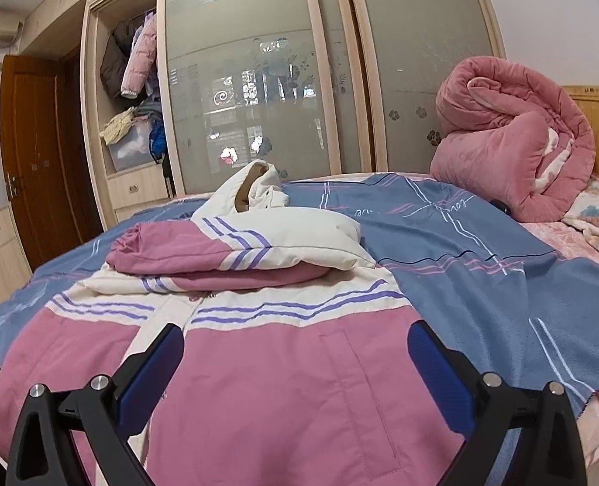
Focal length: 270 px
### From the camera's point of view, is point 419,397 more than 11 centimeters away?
Yes.

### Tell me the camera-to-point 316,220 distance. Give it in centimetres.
Approximately 37.7 centimeters.

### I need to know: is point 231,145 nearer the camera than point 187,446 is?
No.

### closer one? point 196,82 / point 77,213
Point 196,82.

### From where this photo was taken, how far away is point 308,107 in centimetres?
Approximately 111.4 centimeters.

